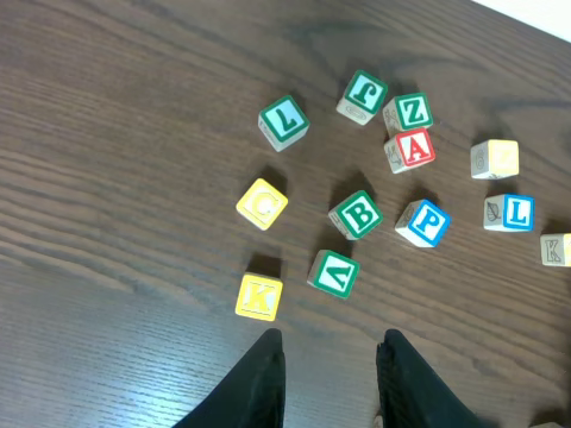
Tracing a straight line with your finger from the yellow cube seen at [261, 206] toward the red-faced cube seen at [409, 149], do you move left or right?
Right.

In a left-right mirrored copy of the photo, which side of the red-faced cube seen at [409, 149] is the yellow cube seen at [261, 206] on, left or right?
Right.

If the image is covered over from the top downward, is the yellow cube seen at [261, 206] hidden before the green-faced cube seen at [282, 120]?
No.

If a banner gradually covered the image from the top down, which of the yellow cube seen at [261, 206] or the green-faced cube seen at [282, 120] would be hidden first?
The green-faced cube.

